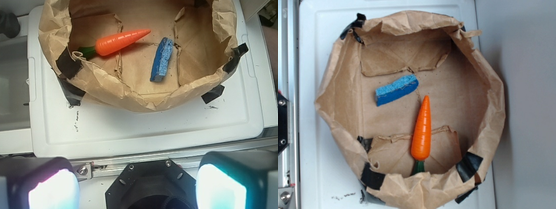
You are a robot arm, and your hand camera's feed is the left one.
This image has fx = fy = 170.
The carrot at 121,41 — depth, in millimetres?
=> 280 mm
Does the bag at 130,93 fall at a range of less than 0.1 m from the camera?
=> no
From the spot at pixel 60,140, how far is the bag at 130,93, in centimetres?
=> 19.3 cm
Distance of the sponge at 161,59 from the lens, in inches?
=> 11.1 in
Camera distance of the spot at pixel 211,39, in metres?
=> 0.304 m
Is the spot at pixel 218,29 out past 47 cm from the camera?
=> no
